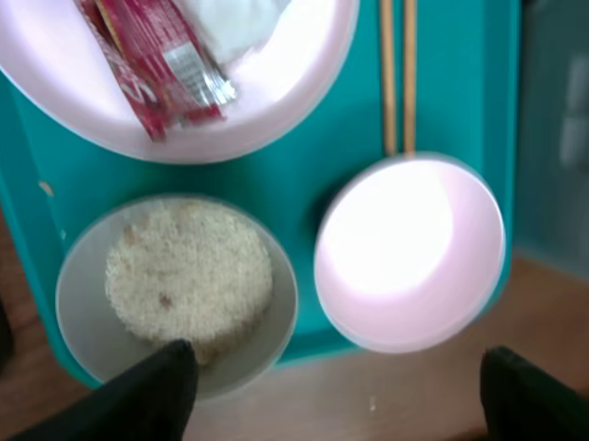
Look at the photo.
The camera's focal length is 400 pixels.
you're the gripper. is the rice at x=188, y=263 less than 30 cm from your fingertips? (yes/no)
Yes
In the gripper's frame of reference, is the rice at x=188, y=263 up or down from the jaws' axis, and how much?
5.5 cm down
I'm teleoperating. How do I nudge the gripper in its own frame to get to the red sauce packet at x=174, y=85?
8.6 cm to the left, 4.5 cm up, 14.5 cm forward
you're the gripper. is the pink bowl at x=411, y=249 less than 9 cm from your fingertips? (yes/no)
No
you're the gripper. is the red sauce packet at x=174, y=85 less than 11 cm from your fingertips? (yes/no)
No
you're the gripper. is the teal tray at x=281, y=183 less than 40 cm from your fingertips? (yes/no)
Yes
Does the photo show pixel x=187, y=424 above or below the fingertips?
Below
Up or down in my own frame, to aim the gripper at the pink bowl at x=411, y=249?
Down
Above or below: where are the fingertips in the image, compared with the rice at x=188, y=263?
Below
